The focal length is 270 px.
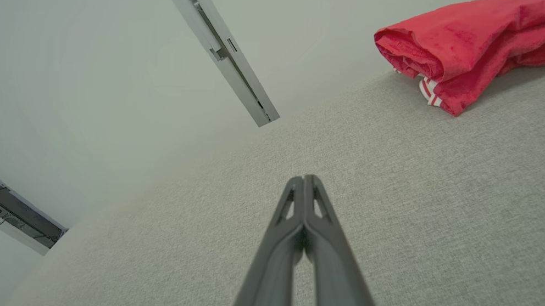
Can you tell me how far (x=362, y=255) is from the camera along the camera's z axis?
204 mm

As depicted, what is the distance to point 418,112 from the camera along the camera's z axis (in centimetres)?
29.4

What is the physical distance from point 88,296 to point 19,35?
30.19 inches

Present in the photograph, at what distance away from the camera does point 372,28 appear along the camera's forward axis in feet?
2.210

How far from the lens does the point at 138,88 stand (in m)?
0.813

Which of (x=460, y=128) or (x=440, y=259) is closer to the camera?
(x=440, y=259)

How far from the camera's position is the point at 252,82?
0.781 m

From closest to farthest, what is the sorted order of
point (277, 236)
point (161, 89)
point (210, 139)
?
point (277, 236) < point (161, 89) < point (210, 139)

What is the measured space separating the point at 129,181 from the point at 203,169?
67.2 centimetres

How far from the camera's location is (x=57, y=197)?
108.5 centimetres

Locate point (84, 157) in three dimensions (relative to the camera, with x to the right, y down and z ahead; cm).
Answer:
(-64.0, 1.5, 96.5)

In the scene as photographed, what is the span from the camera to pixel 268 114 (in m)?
0.832

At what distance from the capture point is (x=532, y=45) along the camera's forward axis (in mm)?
223

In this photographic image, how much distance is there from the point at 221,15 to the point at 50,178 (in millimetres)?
878

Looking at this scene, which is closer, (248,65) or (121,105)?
(248,65)

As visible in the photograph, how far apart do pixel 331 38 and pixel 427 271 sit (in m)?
0.647

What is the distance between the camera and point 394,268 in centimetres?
18.6

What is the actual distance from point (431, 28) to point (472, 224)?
0.221 meters

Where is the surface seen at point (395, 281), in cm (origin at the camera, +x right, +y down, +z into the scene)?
(8.6, 9.0, 17.9)

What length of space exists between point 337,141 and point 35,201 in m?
1.287

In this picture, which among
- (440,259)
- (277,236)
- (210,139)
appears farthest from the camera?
(210,139)

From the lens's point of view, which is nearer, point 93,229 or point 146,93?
point 93,229

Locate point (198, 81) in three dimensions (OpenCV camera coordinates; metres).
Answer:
(-0.207, -0.200, 0.790)
